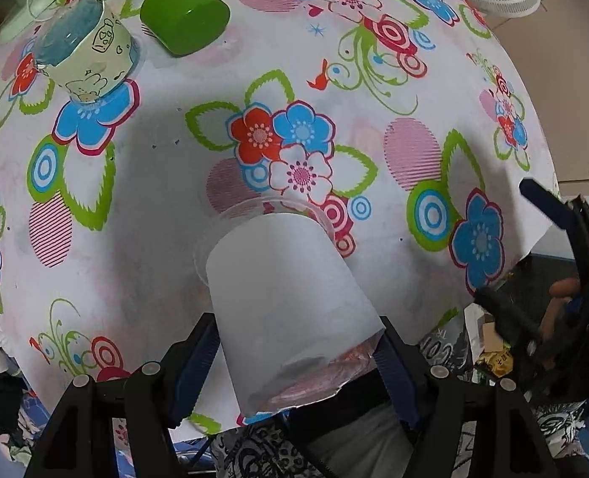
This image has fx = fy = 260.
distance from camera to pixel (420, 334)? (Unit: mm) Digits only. 186
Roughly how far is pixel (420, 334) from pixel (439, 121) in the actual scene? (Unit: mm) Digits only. 180
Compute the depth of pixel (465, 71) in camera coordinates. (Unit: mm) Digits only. 184
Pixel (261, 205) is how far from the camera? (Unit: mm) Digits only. 160
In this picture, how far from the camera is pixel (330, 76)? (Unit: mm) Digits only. 162
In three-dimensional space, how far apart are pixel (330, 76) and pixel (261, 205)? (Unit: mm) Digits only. 109
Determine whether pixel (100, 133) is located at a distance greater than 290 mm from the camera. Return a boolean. False
